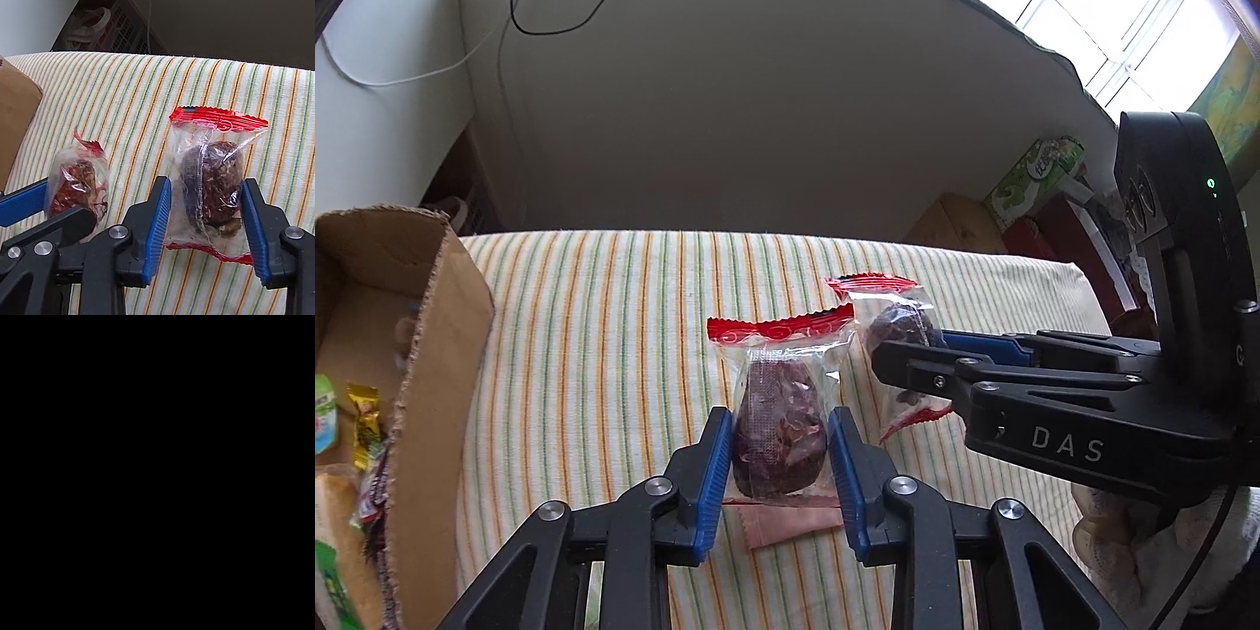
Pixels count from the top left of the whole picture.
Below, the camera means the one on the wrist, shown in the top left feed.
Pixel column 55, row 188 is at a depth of 13.3 cm.
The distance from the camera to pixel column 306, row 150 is 12.7 cm.
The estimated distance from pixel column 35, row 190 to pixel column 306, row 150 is 16.2 cm.
